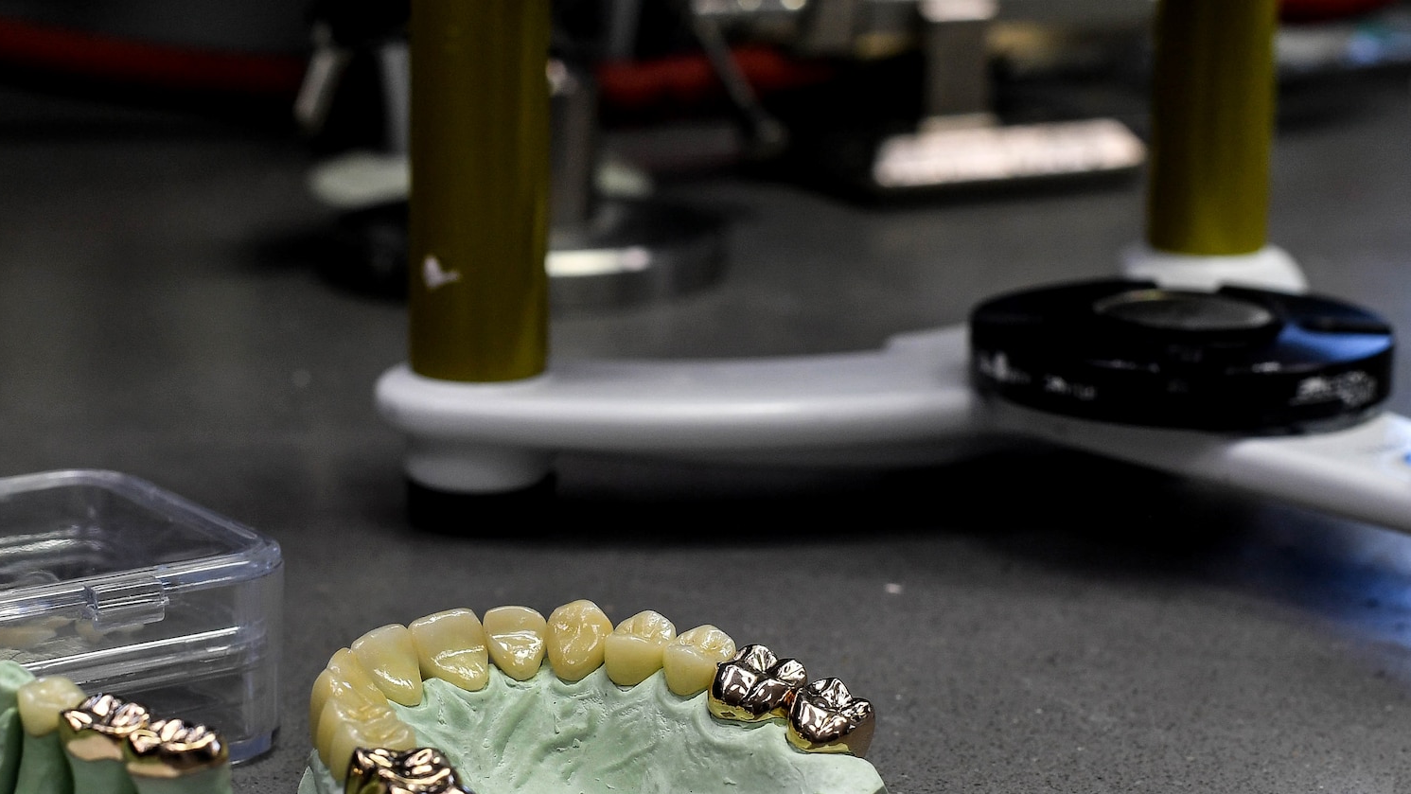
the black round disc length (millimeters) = 58
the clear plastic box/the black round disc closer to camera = clear plastic box
